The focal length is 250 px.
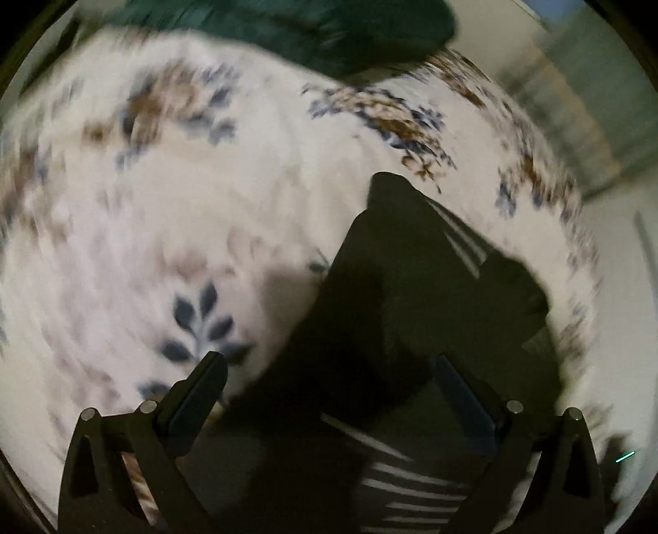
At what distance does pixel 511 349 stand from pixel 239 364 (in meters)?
0.309

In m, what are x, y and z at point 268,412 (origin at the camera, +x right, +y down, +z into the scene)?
(-0.045, 0.098, 0.159)

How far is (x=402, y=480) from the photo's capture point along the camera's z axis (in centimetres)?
17.1

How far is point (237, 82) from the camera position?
24.1 cm

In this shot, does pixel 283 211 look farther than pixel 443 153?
No

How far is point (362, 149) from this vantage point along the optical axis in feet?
0.859

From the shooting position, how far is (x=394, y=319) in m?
0.210

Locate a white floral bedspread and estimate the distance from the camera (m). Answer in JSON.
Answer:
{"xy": [164, 197], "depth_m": 0.175}

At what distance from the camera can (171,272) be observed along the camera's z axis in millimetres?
162

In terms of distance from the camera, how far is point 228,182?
198 millimetres

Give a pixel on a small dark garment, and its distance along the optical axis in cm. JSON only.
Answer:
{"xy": [394, 311], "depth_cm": 21.2}

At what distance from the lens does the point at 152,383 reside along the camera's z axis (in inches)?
5.33

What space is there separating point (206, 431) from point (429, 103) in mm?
555

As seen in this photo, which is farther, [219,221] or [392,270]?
[392,270]

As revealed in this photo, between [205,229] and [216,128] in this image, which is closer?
[205,229]

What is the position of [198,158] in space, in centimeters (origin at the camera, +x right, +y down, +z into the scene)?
(-12.5, -11.1, 19.5)

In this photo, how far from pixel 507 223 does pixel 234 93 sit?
43.8 centimetres

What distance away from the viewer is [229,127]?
216 mm

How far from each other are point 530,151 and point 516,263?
45.9cm
